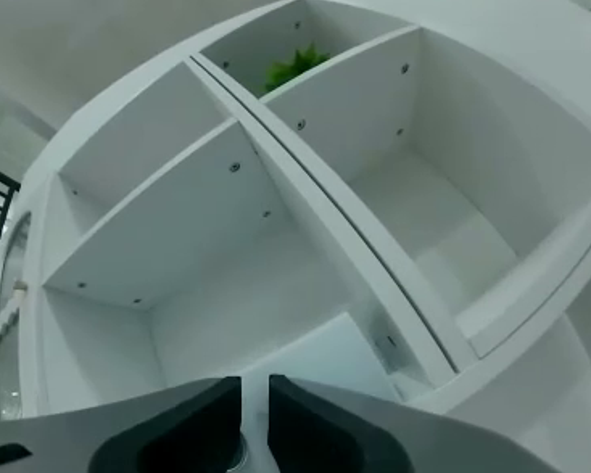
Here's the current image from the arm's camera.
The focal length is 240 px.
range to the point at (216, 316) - 16.4 inches
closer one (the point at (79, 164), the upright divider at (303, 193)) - the upright divider at (303, 193)
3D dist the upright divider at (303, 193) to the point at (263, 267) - 10.3 inches
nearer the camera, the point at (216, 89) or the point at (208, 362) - the point at (216, 89)
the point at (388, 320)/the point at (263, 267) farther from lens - the point at (263, 267)
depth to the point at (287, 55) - 19.7 inches
